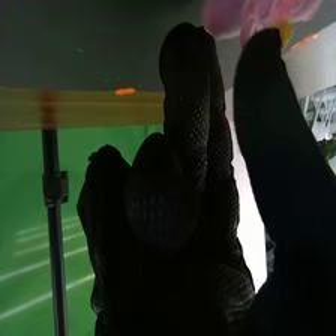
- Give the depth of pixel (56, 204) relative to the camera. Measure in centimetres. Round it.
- 28 centimetres from the camera.
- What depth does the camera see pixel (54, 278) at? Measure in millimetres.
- I'd say 283 millimetres.
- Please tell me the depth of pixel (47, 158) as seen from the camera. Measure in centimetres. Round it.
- Around 28 centimetres.
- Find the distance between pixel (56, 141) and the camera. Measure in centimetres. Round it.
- Looks like 29 centimetres.
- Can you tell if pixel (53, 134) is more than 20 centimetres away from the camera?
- yes
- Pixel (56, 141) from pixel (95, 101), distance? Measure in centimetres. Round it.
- That's roughly 13 centimetres.
